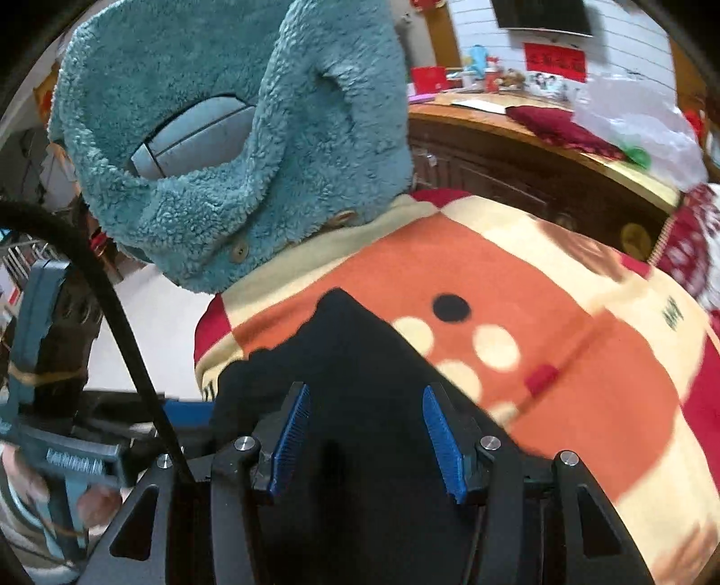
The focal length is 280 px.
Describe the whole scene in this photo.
A gripper with blue-padded fingers is positioned over black fabric lying on a colourful orange, cream and red patterned cloth. A fluffy teal fleece item is at the upper left, and part of another gripper-like device with a person's fingers is at the lower left. In the background, a cluttered wooden counter with dark cabinetry stands against a white wall with a dark screen.

Of the spot at x=360, y=351 and the spot at x=361, y=548, which one is farther from the camera?
The spot at x=360, y=351 is the farther one.

The dark wooden cabinet at x=518, y=153 — depth, in cm?
I'd say 51.3cm.

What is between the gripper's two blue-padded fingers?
A piece of black fabric

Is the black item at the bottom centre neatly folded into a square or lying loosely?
It is lying loosely, with an uneven, pointed upper edge.

